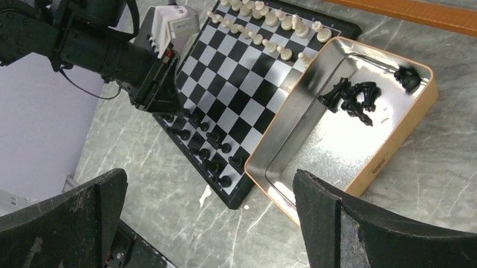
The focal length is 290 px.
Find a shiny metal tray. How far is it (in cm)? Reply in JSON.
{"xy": [316, 140], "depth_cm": 35.5}
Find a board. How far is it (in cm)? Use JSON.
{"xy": [235, 80], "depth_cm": 45.2}
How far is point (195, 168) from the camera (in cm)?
46.8
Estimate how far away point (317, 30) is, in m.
0.349
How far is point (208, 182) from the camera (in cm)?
44.2
